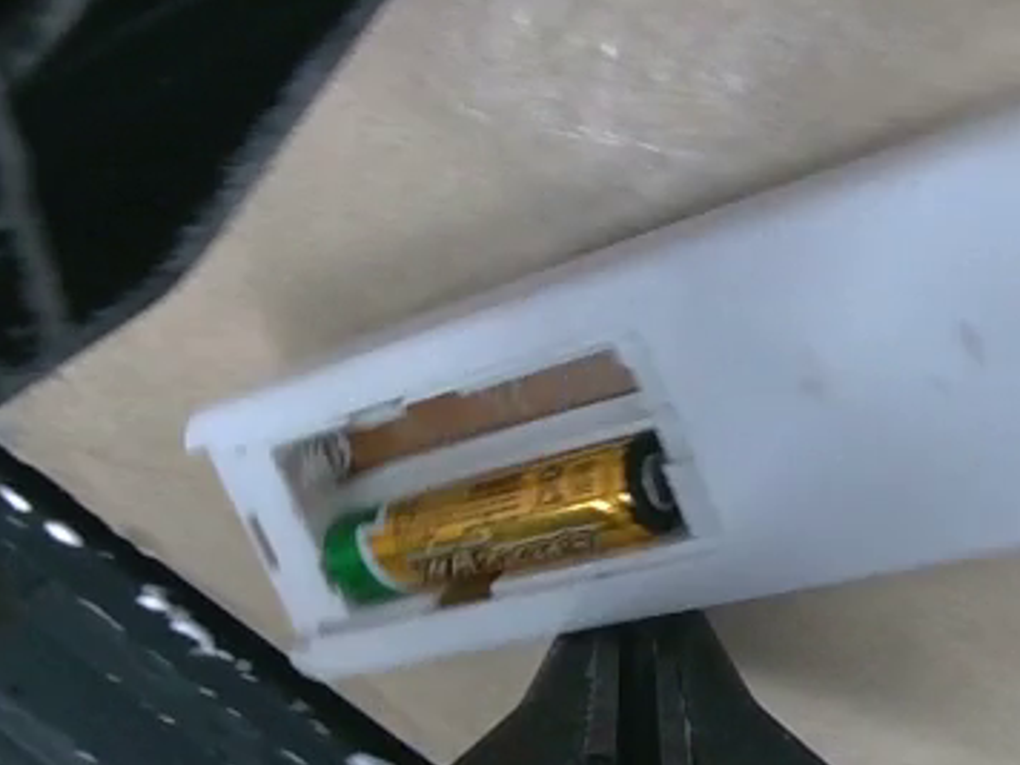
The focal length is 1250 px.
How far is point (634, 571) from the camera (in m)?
0.13
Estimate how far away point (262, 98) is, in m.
0.08
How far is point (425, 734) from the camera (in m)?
0.18
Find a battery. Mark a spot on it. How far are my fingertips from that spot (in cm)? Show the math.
Where the fingertips would meet: at (643, 614), depth ≈ 14.8 cm
Battery: at (563, 511), depth ≈ 12.7 cm
Forward = object depth − fingertip depth = 12.7 − 14.8 = -2.1 cm
Right of the fingertips ≈ -0.8 cm
Down from the fingertips ≈ -1.4 cm
Total distance = √(forward² + right² + down²) = √((-2.1)² + (-0.8)² + (-1.4)²) = 2.6 cm
